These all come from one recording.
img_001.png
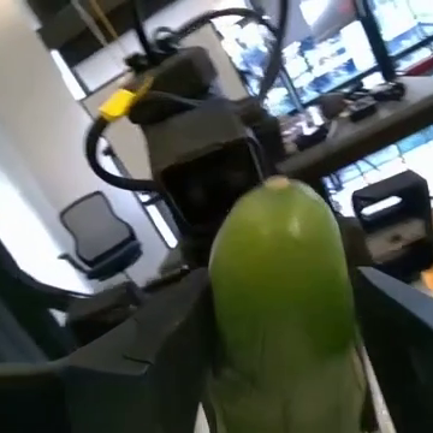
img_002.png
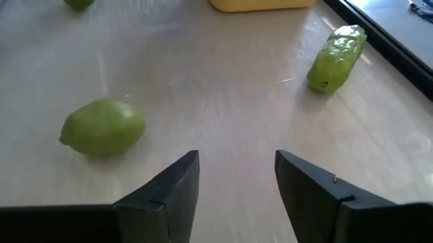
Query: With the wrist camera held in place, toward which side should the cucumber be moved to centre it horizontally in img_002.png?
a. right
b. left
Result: b
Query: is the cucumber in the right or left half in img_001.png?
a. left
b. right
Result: b
